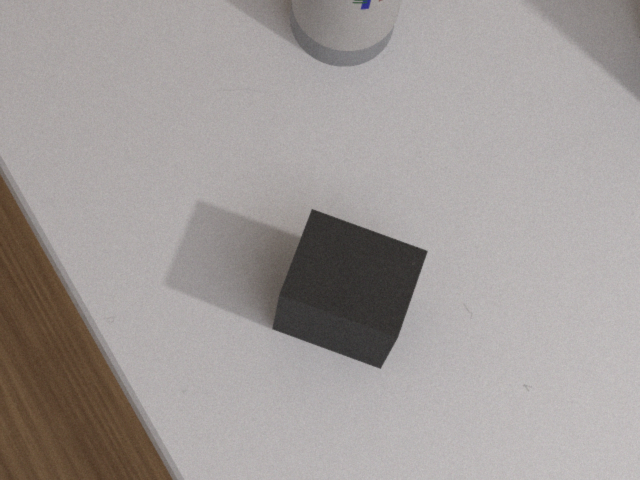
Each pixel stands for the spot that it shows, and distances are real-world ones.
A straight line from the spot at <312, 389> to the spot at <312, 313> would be four centimetres long.
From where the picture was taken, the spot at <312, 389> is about fifty-three centimetres away.
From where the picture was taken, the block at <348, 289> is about forty-nine centimetres away.
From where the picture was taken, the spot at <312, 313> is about fifty centimetres away.
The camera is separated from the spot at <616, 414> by fifty-four centimetres.
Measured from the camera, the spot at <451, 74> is fifty-eight centimetres away.
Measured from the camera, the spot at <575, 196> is fifty-seven centimetres away.
